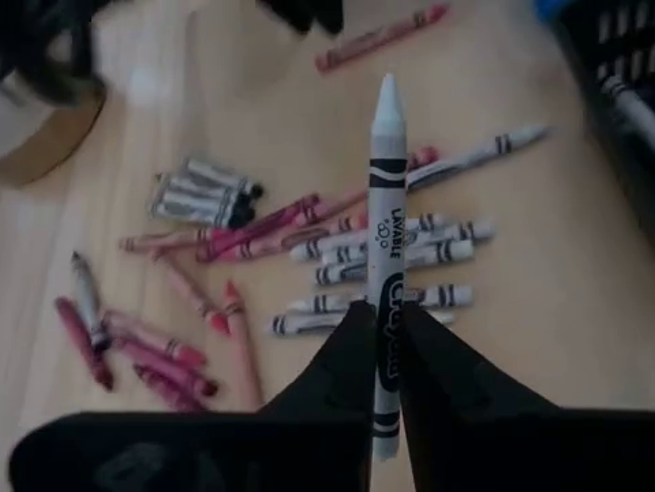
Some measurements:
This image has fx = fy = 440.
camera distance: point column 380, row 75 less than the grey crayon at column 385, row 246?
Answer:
No.
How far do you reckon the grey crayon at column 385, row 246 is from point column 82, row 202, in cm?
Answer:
I get 33.5 cm.
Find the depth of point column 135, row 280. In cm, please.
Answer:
Depth: 28.9 cm.
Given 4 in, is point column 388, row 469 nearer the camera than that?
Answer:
No.
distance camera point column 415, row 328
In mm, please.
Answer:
Somewhere near 88 mm.
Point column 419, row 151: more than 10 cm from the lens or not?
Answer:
Yes.
